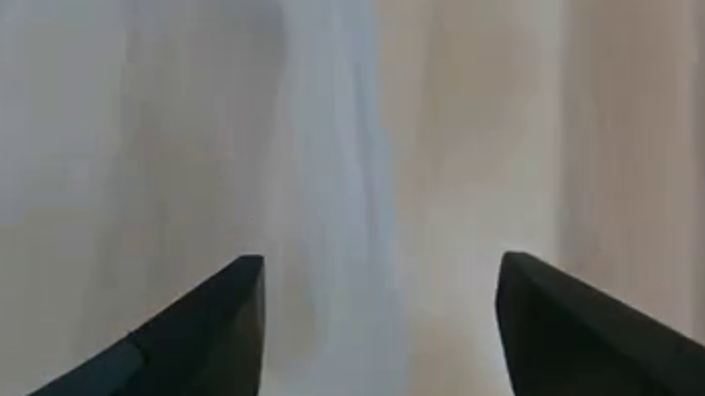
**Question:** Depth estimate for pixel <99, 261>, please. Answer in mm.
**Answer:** 188 mm

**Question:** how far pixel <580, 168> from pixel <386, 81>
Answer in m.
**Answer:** 0.065 m

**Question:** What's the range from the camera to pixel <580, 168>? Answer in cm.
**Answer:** 20.4 cm

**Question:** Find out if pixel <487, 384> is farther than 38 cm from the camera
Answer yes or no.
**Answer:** no

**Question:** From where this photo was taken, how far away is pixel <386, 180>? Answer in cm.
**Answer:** 19.9 cm

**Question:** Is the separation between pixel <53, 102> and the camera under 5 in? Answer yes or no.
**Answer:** no

